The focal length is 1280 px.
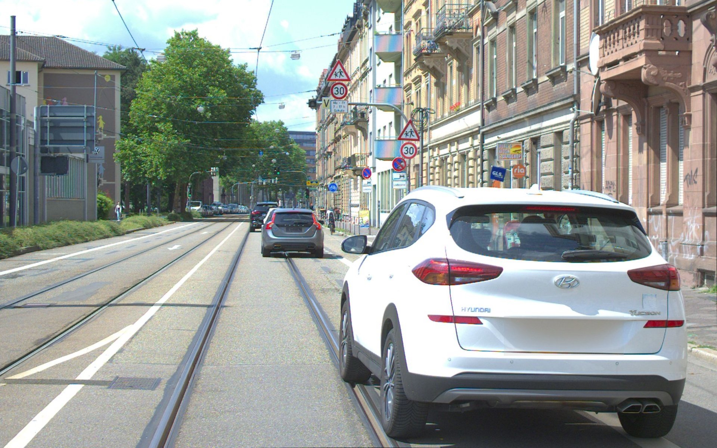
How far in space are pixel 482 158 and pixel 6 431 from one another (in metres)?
37.6

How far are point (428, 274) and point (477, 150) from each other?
130 ft

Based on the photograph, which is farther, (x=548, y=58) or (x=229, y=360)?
(x=548, y=58)

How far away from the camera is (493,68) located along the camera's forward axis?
43079mm

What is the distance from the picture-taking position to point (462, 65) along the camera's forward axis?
5055 centimetres

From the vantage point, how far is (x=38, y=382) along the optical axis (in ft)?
34.9

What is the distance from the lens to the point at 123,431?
332 inches

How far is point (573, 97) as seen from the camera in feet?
105

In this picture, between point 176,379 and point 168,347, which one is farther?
point 168,347

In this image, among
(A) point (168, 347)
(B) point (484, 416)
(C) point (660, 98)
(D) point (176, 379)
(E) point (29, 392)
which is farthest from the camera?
(C) point (660, 98)

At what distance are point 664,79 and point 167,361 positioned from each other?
12959 mm

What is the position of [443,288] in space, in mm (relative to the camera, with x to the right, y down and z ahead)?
(496, 390, 7268)

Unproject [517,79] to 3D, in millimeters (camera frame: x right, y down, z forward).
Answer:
(4931, -4257, 39205)

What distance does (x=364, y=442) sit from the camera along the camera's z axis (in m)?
8.16

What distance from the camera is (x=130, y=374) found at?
11.2 m

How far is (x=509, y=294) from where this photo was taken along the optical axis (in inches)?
283

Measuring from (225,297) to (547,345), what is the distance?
1366cm

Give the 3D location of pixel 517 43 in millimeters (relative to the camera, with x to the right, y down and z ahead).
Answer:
(4948, -5371, 39274)

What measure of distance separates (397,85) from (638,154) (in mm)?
51631

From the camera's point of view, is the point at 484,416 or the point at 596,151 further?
the point at 596,151

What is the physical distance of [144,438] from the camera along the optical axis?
811 cm

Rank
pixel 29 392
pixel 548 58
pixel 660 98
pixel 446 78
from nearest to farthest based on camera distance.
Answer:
pixel 29 392 → pixel 660 98 → pixel 548 58 → pixel 446 78

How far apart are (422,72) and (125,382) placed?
177 feet
